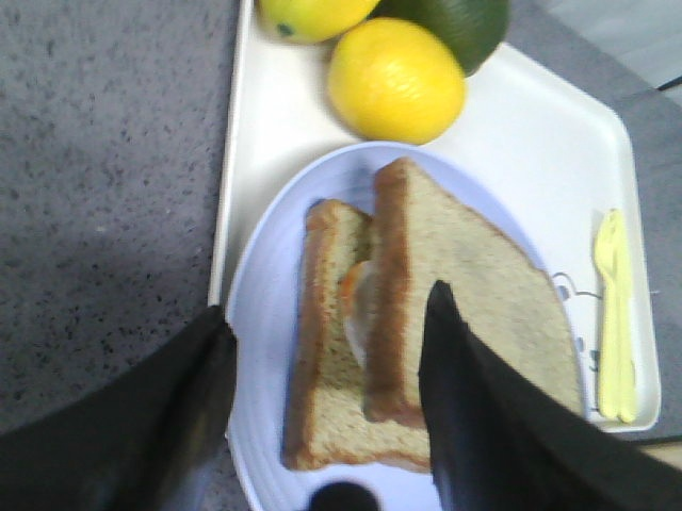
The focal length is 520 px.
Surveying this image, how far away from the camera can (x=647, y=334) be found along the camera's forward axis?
0.43 meters

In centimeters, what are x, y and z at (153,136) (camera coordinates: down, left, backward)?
(-4.0, 8.0, -22.3)

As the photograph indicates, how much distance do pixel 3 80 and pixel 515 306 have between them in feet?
0.74

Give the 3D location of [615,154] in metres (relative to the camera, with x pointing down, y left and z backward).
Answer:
(-0.069, -0.244, -0.469)

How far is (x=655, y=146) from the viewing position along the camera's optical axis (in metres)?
0.55

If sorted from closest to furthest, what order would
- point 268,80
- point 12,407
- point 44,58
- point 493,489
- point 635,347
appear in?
point 493,489
point 12,407
point 44,58
point 268,80
point 635,347

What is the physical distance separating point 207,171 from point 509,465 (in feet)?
0.62

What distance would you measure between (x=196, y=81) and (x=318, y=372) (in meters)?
0.14

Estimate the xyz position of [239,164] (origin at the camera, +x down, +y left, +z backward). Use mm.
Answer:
(-31, 48, -244)

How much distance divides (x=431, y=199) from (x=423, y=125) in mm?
50

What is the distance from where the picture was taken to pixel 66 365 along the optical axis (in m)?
0.19

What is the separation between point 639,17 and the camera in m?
0.47

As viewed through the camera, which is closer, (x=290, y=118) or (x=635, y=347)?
(x=290, y=118)

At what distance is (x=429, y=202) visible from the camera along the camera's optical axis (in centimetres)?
23.3

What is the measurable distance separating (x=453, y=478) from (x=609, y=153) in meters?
0.44

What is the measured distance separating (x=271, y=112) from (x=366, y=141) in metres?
0.06

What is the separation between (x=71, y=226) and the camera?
19.8 cm

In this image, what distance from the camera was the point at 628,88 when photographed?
0.54 metres

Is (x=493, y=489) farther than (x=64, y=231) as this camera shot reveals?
No

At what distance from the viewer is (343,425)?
209mm

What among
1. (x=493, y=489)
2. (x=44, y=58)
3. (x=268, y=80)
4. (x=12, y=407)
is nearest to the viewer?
(x=493, y=489)

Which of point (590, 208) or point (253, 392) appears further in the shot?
point (590, 208)

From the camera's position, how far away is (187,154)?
23.0 centimetres
